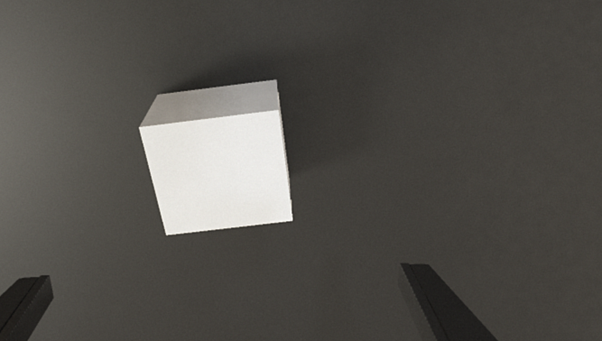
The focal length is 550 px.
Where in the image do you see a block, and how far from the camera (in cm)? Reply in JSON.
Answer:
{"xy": [218, 157], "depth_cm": 18.7}

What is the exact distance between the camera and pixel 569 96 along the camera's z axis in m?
0.22

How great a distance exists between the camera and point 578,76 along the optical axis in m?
0.22

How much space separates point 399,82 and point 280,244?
8.7cm

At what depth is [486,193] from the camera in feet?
0.79

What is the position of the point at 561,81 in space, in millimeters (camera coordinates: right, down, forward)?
(101, -34, 220)

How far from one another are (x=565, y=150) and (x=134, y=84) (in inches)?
6.94

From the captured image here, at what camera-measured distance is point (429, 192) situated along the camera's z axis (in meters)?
0.24

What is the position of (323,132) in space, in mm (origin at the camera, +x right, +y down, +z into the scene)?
(9, -15, 223)

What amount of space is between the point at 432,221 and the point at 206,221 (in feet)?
0.34

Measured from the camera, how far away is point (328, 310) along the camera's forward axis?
10.35 inches

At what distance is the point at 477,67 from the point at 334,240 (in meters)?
0.09

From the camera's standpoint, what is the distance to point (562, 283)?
10.36 inches

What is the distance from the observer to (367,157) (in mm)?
229

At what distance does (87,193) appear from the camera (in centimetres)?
22.9
